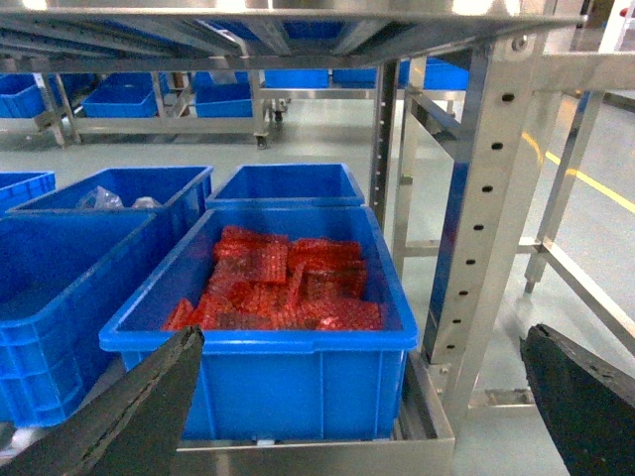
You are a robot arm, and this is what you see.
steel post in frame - True.
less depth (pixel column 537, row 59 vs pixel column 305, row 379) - Pixel column 537, row 59.
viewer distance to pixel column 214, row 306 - 0.60 m.
